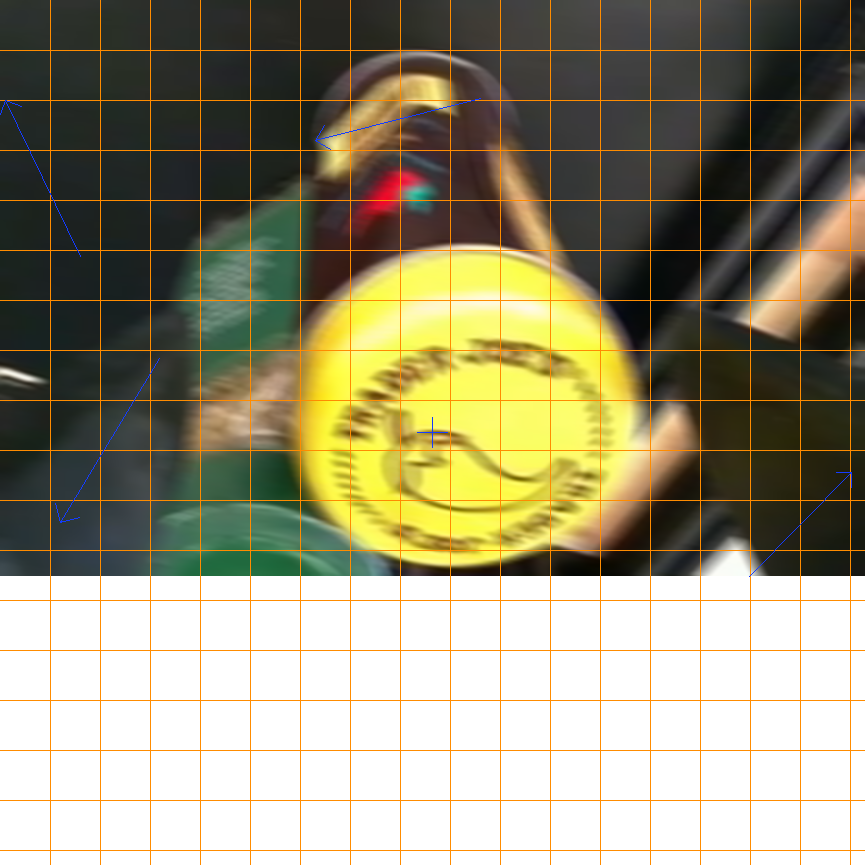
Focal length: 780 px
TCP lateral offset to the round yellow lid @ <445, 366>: 1 mm left
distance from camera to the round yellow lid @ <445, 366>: 99 mm
